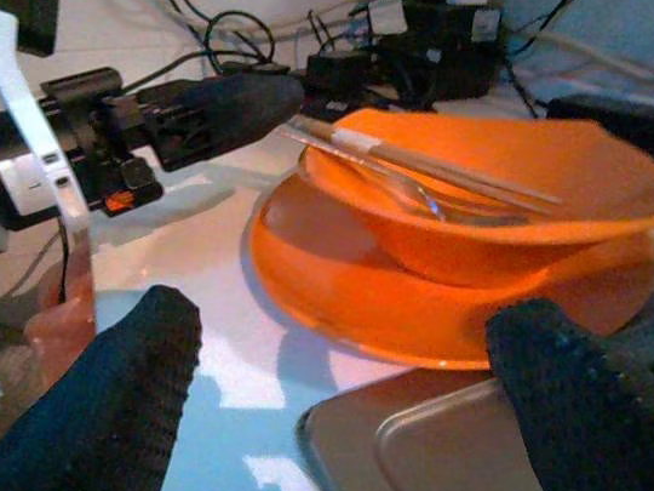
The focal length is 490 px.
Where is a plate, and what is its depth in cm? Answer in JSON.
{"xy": [321, 266], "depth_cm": 26.4}
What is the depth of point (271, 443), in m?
0.18
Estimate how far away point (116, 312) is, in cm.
24.7
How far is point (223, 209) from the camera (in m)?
0.35
